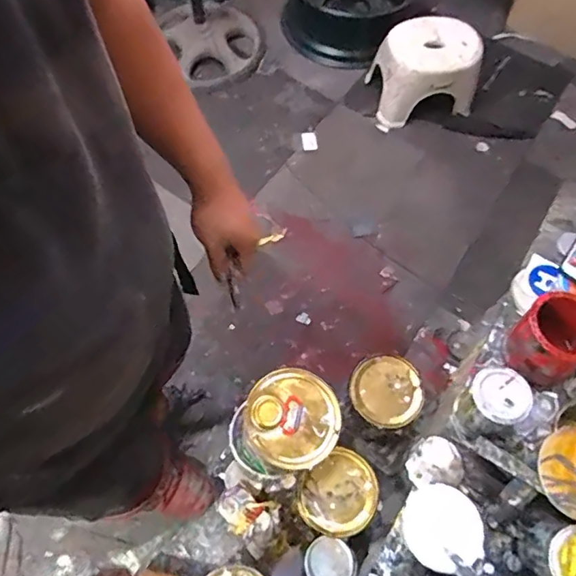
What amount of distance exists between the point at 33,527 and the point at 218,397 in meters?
0.50

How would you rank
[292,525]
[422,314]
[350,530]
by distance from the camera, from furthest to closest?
[422,314] → [292,525] → [350,530]

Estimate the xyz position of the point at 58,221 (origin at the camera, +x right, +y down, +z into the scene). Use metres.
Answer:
(-0.121, -0.035, 0.279)

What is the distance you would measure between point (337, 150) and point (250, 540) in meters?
1.17

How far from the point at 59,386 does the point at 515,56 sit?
2.14 m

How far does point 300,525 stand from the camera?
126.2 cm

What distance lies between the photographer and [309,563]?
1127 millimetres

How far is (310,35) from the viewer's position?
1.92 m

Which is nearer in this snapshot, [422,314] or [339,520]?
[339,520]

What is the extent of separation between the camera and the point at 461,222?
1.72 m

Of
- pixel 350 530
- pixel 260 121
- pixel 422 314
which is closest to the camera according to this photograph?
pixel 350 530

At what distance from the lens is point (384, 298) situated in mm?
1516

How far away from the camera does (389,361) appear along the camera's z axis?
1191 mm

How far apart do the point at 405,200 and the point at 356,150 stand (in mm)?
233

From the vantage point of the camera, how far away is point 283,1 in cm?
196.9

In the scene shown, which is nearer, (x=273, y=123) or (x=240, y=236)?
(x=240, y=236)

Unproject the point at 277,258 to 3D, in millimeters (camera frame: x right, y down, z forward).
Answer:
(-30, -89, 1536)

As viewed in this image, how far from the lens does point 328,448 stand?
0.92 meters

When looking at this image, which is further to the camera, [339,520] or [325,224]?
[325,224]

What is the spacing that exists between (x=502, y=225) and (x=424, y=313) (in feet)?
1.53

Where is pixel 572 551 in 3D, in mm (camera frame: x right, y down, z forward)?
(327, 301, 621)

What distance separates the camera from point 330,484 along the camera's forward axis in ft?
3.61

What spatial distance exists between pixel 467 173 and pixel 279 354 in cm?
94.2
